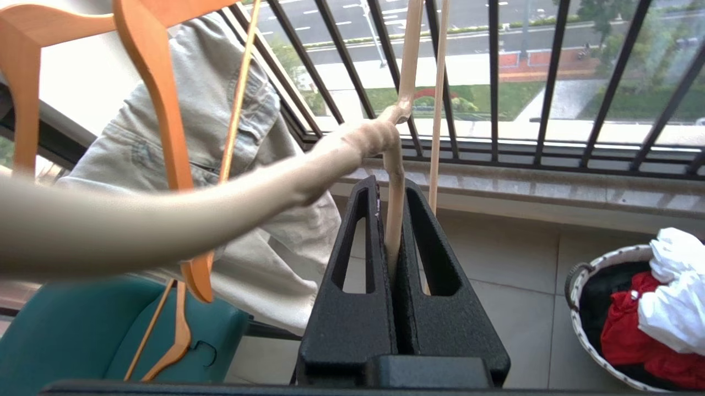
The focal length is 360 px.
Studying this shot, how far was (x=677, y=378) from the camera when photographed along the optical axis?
0.739 m

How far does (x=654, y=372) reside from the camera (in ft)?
2.495

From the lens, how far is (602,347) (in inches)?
32.87

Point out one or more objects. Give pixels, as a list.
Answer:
- hanger [394,181]
- black window railing [492,82]

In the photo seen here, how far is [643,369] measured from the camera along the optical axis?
0.785m
